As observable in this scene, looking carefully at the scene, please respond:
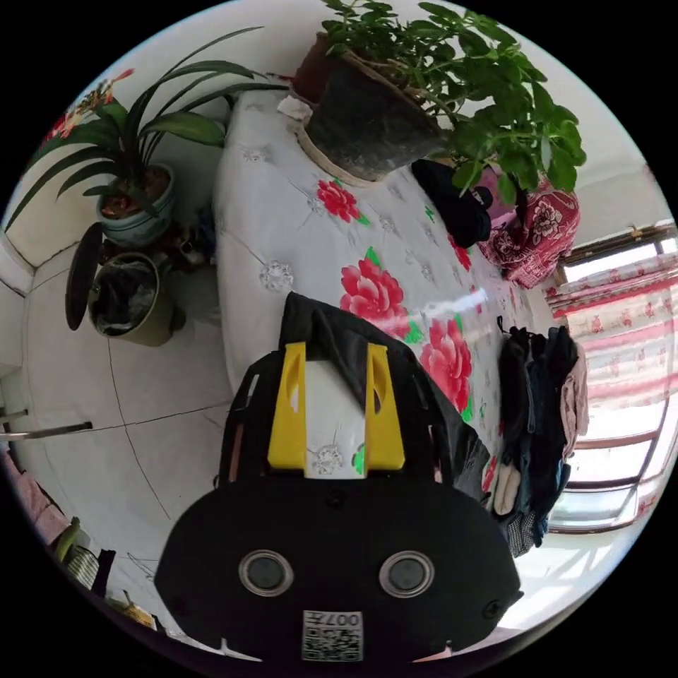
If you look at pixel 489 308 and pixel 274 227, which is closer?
pixel 274 227

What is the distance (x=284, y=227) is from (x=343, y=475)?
29.2cm

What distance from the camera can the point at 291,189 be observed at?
8.27 inches

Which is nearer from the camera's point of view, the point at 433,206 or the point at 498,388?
the point at 433,206

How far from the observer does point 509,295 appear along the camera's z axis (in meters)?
0.874

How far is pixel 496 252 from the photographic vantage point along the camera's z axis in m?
0.697

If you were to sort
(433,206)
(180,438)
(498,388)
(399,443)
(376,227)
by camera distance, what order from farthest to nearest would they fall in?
(180,438) > (498,388) > (433,206) > (376,227) > (399,443)

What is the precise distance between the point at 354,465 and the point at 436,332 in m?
0.264

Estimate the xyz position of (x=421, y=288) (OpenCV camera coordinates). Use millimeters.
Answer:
(144, -101, 333)

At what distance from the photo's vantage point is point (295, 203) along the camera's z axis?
0.211m

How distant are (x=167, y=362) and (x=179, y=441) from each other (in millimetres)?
385

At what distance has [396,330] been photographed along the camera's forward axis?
0.281 meters

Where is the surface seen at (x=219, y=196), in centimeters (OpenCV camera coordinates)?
(-15.3, -18.6, 18.1)

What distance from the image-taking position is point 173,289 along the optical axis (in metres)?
0.775

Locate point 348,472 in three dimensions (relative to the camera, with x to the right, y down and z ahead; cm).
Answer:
(0.9, 14.7, 20.2)

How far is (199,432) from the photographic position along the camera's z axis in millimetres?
755

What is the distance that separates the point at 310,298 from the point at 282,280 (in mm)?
35

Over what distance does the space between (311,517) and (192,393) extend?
3.399 ft

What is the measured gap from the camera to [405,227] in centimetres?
34.1

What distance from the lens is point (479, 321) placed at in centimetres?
48.4

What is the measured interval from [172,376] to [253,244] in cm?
94.2

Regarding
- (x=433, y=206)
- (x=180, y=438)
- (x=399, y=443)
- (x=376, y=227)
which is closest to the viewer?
(x=399, y=443)

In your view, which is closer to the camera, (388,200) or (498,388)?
(388,200)
